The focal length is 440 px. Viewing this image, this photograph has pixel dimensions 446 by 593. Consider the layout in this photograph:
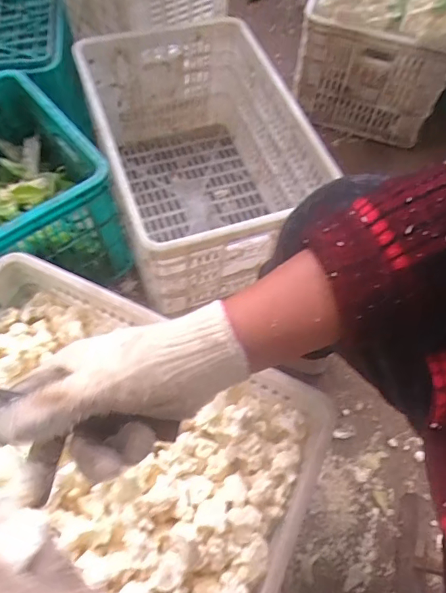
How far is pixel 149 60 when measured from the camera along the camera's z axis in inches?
38.38

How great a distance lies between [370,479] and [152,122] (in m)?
0.907

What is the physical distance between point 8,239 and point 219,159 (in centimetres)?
59.0

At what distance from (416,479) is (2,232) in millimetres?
777

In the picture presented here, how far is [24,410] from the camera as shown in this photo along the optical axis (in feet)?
0.798

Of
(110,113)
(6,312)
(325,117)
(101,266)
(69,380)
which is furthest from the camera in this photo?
(325,117)

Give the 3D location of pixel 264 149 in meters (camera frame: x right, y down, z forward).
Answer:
(0.092, -0.329, 0.988)

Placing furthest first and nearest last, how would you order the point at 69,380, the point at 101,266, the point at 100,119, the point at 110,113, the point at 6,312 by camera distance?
the point at 110,113 > the point at 101,266 > the point at 100,119 > the point at 6,312 > the point at 69,380

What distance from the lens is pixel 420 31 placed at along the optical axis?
3.084 ft

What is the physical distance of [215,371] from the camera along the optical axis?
11.33 inches

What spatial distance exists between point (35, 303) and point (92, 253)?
0.621 feet

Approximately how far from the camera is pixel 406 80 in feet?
3.417

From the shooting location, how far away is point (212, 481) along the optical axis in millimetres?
538

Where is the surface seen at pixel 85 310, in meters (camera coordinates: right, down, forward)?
(-0.204, 0.021, 0.658)

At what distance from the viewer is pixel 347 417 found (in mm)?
799

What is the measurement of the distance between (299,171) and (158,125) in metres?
0.426

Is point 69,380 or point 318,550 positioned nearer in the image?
point 69,380

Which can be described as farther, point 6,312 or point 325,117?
point 325,117

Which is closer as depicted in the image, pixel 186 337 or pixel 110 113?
pixel 186 337

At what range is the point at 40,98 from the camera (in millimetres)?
793

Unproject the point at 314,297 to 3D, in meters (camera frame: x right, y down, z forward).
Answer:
(0.061, 0.001, 0.292)

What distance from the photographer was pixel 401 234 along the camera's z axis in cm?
29.1

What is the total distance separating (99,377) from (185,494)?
31.2 cm
